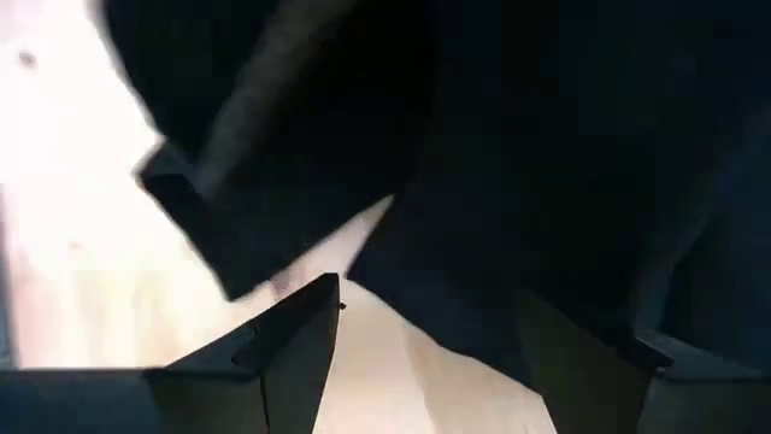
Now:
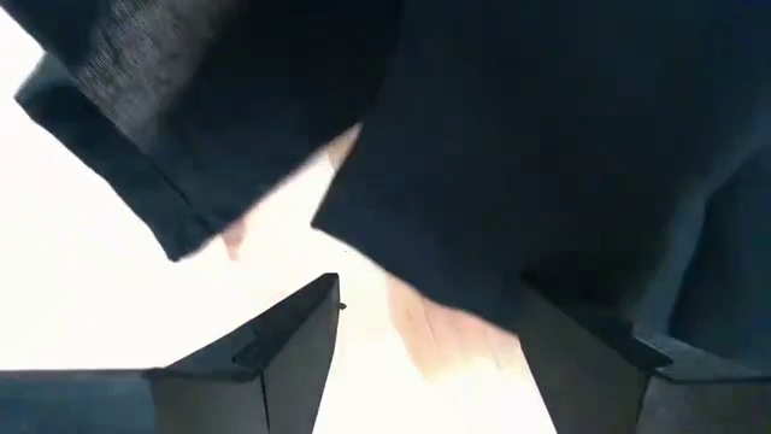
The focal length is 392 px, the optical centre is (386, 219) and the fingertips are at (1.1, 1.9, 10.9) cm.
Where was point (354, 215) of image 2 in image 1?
[384, 270]
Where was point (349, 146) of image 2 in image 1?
[382, 214]
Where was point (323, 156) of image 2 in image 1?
[360, 222]
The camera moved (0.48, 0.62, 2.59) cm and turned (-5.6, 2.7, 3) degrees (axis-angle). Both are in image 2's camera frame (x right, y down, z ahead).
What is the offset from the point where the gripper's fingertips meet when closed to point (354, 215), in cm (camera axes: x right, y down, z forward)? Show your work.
Same point in image 1: (384, 270)
Lens distortion: small
With the camera's turn undone = (384, 270) rotated by (5.6, -2.7, -3) degrees = (367, 232)
Parallax in y = 232 - 215 = 17 px
Pixels from centre = 232 - 219 = 13 px
Depth = (focal length * move down - pixels from centre * move ahead) / parallax = (392 * 0.62 - 13 * 2.59) / 17 = (243.04 - 33.67) / 17 = 209.37 / 17 = 12.3 cm
Right of the camera = (x - centre x) * depth / focal length = (354 - 386) * 12.3 / 392 = -1.0 cm
Down from the camera = (y - centre y) * depth / focal length = (215 - 219) * 12.3 / 392 = -0.1 cm
From the fingertips = (right, down, depth) - fingertips = (-1.0, -0.1, 12.3) - (1.1, 1.9, 10.9) = (-2.1, -2.0, 1.4) cm
If I closed now, would that point be between the fingertips? no
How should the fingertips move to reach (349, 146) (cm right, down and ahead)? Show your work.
Same point in image 1: (382, 214)
Lens distortion: small
With the camera's turn undone = (382, 214) rotated by (5.6, -2.7, -3) degrees = (362, 176)
Parallax in y = 176 - 146 = 30 px
Pixels from centre = 176 - 219 = -43 px
Depth = (focal length * move down - pixels from centre * move ahead) / parallax = (392 * 0.62 - (-43) * 2.59) / 30 = (243.04 - (-111.37)) / 30 = 354.41 / 30 = 11.8 cm
Right of the camera = (x - centre x) * depth / focal length = (349 - 386) * 11.8 / 392 = -1.1 cm
Down from the camera = (y - centre y) * depth / focal length = (146 - 219) * 11.8 / 392 = -2.2 cm
From the fingertips = (right, down, depth) - fingertips = (-1.1, -2.2, 11.8) - (1.1, 1.9, 10.9) = (-2.2, -4.1, 0.9) cm
If I closed now, would that point be between the fingertips? no
